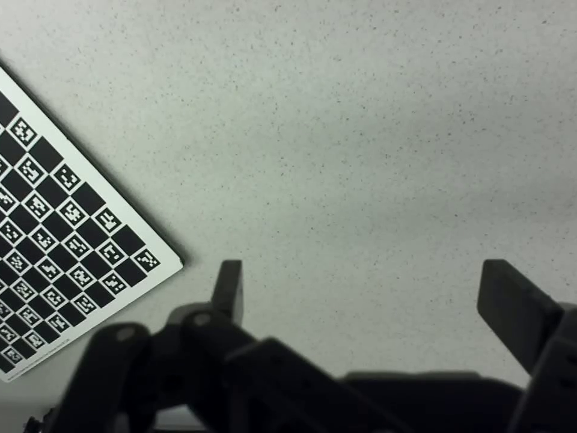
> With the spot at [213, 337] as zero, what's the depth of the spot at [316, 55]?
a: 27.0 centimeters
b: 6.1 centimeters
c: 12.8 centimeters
a: 27.0 centimeters
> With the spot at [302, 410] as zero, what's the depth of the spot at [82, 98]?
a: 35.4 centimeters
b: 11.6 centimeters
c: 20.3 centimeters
a: 35.4 centimeters
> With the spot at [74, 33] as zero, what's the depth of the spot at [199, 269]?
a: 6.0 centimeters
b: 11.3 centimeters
b: 11.3 centimeters
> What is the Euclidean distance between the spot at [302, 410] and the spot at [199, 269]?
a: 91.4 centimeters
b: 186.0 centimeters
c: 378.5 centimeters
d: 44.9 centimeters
d: 44.9 centimeters
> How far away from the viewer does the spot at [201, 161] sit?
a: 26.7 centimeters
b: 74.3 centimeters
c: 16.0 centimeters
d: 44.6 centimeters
d: 44.6 centimeters
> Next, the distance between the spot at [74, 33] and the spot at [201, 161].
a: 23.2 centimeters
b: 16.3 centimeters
b: 16.3 centimeters
